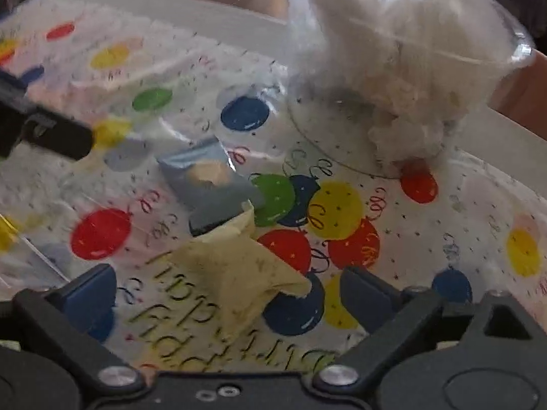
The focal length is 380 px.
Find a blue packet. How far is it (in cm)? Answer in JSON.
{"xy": [208, 181], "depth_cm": 28.5}
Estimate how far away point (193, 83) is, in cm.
38.9
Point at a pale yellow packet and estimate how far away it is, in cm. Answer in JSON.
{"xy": [238, 271], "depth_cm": 22.1}
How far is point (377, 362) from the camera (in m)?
0.06
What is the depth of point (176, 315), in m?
0.24
